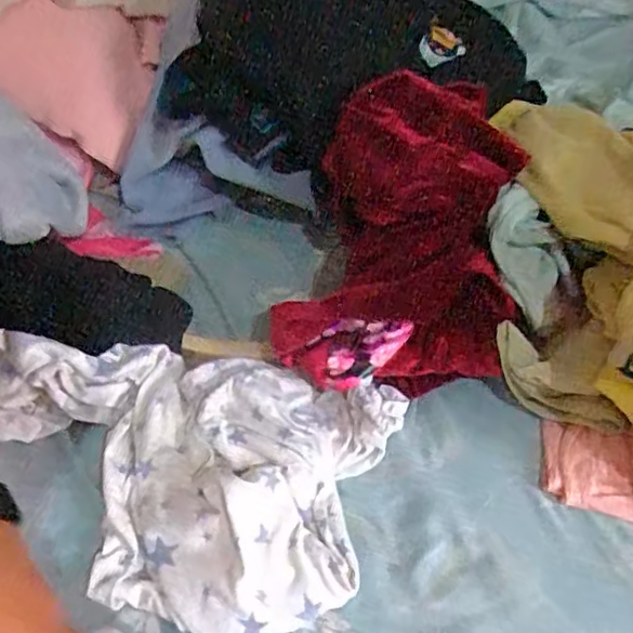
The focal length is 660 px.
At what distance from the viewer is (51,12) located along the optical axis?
0.660 meters

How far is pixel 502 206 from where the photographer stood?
0.571m

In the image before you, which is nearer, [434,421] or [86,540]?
[86,540]

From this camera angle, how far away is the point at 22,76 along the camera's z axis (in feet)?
2.158

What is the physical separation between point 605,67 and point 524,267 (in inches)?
18.89

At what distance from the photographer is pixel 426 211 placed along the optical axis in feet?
1.996

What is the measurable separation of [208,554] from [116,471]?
0.105 metres

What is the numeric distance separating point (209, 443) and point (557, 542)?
0.270 metres

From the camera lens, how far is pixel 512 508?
0.515 meters

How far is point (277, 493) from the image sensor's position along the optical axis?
1.576ft

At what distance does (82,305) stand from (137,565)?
8.80 inches

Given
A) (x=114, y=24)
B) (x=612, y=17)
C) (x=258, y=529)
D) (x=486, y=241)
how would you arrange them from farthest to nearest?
(x=612, y=17) > (x=114, y=24) > (x=486, y=241) > (x=258, y=529)

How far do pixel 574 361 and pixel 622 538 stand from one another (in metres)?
0.143

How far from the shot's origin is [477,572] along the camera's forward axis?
1.588ft

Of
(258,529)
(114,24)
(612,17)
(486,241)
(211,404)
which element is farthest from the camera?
(612,17)

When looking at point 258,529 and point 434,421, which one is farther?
point 434,421

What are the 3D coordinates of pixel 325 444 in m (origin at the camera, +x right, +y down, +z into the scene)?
(0.007, 0.102, 0.533)

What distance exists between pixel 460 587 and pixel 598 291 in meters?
0.276

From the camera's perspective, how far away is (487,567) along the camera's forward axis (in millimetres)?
486

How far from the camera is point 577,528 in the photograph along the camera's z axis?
505mm

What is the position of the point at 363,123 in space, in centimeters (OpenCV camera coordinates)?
(4.3, -17.8, 60.7)

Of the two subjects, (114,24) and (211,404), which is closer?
(211,404)

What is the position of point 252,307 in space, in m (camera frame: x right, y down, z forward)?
(-0.063, -0.009, 0.653)
